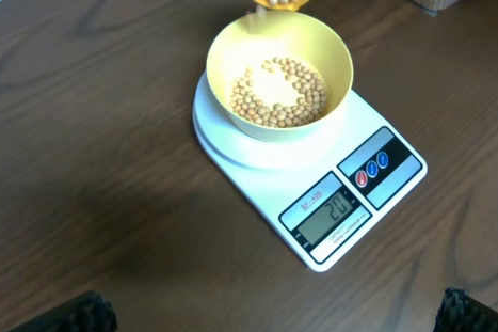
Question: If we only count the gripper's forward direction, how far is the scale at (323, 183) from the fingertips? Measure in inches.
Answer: 8.4 in along the approach axis.

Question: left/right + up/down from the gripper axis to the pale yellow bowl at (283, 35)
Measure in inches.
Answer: You'd move 0.2 in right and 2.4 in up.

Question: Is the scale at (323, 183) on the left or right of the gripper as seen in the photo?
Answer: Right!

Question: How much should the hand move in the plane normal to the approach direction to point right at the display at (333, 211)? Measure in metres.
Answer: It's 0.049 m right and 0.077 m down in the gripper's frame.

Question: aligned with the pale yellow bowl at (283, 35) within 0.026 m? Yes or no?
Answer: no

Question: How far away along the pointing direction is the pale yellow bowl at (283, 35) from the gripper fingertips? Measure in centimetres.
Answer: About 27.4 cm, forward only.

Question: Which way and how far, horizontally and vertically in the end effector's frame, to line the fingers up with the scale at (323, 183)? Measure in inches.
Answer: The alignment correction needed for the scale at (323, 183) in the end effector's frame is 1.6 in right and 2.2 in down.

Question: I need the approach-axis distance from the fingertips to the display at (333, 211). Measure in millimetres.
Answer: Still 196 mm.

